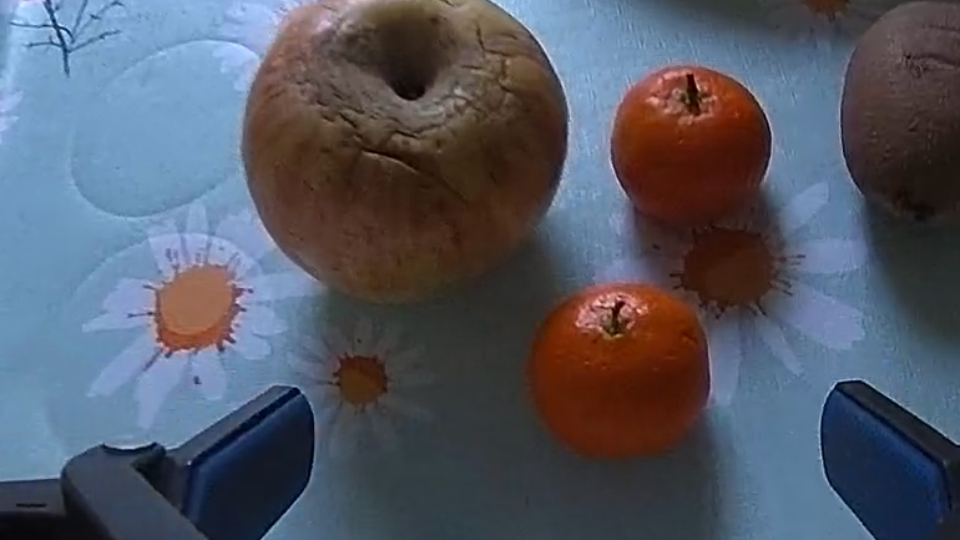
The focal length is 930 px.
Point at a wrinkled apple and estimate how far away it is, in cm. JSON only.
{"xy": [404, 152], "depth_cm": 17.4}
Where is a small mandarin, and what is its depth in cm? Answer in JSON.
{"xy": [620, 369], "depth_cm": 17.4}
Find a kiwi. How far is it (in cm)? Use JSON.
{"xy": [938, 112], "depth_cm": 19.8}
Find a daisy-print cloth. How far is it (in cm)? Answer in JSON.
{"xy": [110, 122], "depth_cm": 26.6}
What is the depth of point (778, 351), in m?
0.202
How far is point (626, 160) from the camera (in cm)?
21.4
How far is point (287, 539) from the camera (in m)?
0.183
